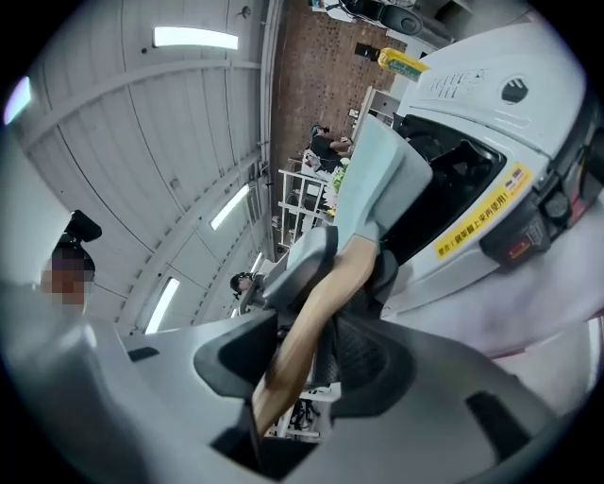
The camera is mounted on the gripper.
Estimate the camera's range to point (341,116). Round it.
2.2 meters
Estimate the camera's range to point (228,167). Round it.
2.5 meters
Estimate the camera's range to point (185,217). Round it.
1.8 meters
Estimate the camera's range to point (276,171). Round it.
3.6 meters
